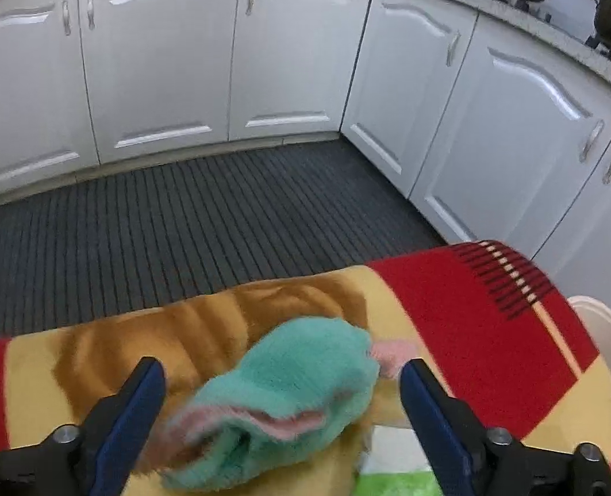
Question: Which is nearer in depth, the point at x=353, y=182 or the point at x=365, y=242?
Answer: The point at x=365, y=242

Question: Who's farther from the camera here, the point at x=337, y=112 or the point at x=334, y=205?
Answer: The point at x=337, y=112

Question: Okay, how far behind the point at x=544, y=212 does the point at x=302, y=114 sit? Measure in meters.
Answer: 0.567 m

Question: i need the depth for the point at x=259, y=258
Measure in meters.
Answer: 0.927 m

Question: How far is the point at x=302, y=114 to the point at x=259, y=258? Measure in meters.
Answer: 0.645 m

